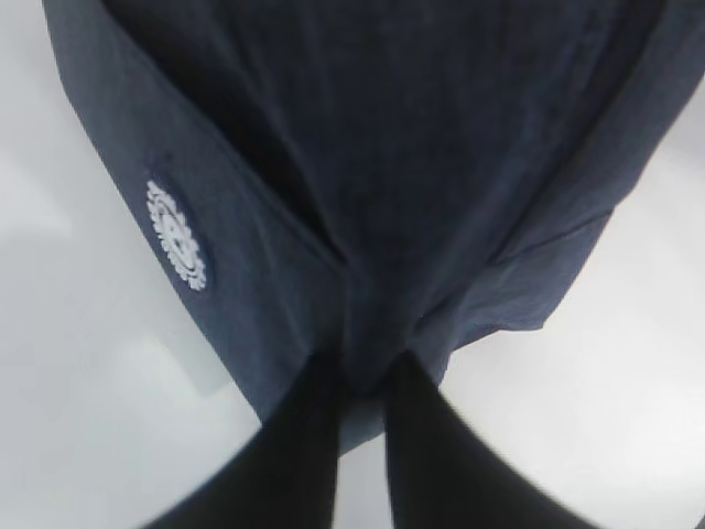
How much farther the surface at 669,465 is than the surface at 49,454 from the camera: 41 mm.
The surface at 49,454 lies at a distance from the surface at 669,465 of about 305 mm.
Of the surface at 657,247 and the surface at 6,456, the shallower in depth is the surface at 6,456.
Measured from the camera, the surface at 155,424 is 255 mm away.
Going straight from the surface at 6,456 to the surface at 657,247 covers 357 mm.
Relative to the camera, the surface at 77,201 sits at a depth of 281 mm.
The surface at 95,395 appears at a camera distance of 255 mm.
